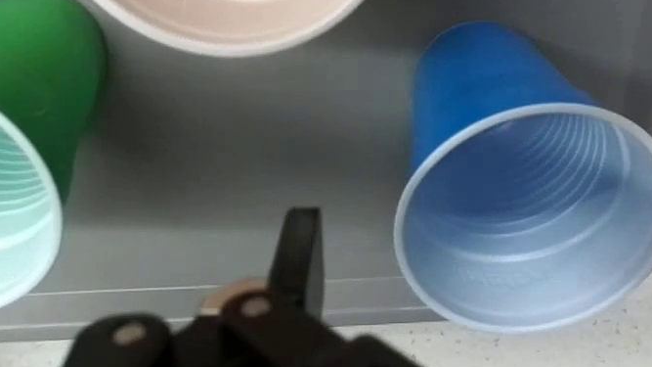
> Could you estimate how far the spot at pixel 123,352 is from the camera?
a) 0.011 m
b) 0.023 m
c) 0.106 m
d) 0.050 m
c
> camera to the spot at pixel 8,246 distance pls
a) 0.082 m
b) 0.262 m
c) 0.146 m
b
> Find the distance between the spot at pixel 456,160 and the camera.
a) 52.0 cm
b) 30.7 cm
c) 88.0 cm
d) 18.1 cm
b
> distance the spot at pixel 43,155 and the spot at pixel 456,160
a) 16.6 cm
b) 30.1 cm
a
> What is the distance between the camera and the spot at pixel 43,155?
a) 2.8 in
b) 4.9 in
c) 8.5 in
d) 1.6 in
c
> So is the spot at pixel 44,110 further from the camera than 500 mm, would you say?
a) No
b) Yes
a
